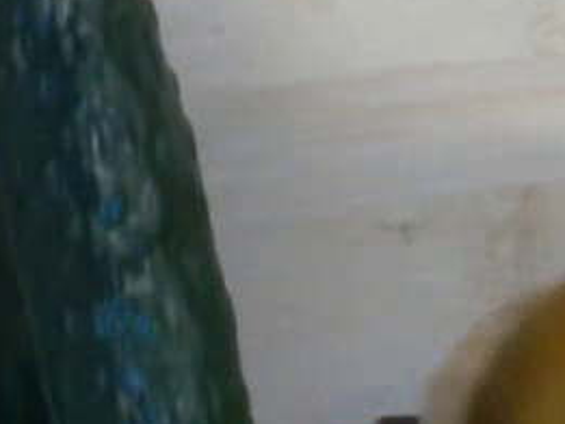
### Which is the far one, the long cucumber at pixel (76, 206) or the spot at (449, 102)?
spot at (449, 102)

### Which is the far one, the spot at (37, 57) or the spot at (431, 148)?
spot at (431, 148)

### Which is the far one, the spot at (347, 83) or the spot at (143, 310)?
spot at (347, 83)

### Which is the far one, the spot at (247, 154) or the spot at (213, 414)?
spot at (247, 154)

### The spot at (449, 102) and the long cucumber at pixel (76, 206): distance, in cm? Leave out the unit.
7.6

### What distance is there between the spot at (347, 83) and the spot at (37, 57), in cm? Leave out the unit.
6.0

